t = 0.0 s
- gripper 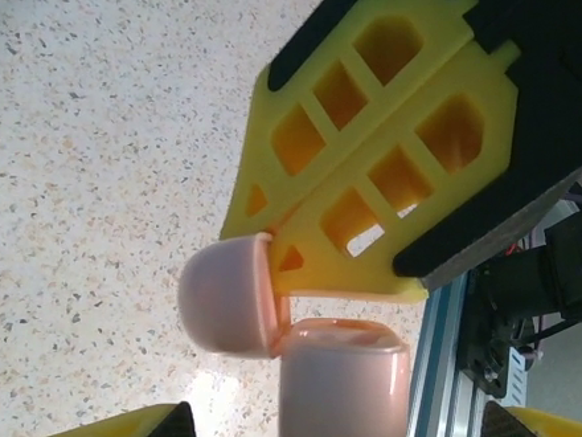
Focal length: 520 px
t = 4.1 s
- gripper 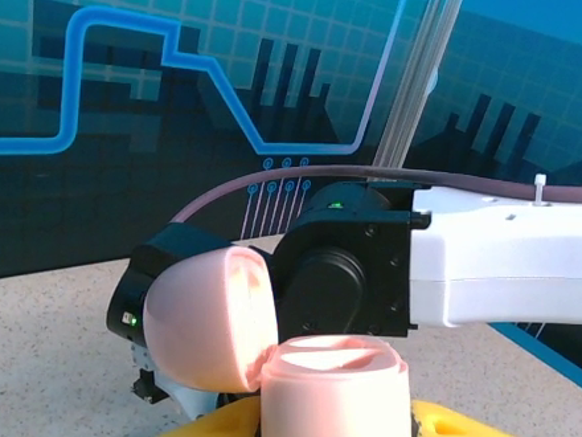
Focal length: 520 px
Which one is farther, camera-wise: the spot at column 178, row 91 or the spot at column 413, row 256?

the spot at column 178, row 91

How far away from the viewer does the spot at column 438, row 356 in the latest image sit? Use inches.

25.5 inches

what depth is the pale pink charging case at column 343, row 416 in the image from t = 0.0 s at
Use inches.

2.9 inches

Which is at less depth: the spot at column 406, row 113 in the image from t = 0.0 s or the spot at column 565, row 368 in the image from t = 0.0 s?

the spot at column 406, row 113 in the image from t = 0.0 s

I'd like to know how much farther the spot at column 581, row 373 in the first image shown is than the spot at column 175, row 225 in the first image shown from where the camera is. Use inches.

12.5 inches

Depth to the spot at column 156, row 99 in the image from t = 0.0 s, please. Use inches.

11.8 inches

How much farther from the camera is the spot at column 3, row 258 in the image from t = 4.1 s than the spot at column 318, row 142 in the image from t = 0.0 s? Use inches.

18.7 inches

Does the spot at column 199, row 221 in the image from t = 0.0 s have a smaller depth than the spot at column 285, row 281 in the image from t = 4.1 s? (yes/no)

no

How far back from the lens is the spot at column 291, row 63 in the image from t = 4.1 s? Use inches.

28.1 inches

